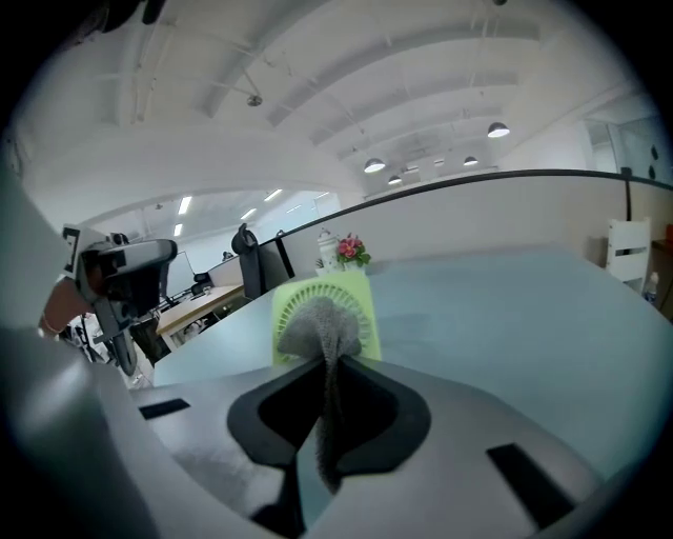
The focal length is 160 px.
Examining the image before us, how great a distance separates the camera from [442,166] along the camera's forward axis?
14.142 ft

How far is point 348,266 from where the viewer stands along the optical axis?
1.709 feet

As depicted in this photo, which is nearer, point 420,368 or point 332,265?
point 420,368

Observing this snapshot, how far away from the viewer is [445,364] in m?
0.161

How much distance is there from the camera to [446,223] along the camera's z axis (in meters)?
0.479

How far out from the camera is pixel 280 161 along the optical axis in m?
2.949

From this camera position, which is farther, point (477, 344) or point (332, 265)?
point (332, 265)

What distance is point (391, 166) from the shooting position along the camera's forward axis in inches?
198.03

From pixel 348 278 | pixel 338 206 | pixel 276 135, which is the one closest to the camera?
pixel 348 278

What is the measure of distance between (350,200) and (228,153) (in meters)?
4.164

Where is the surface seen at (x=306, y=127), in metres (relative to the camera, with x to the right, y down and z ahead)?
(-0.722, -3.387, 2.883)

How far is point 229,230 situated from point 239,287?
5412 mm

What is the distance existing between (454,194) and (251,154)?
351.5 centimetres

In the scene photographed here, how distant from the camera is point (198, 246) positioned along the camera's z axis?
169.19 inches

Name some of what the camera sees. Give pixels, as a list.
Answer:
- grey cloth (320, 332)

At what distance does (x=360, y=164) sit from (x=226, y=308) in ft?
19.644

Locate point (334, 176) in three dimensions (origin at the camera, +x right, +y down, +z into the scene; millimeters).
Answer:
(-82, -3015, 4463)

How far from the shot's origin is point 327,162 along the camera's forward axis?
4155mm
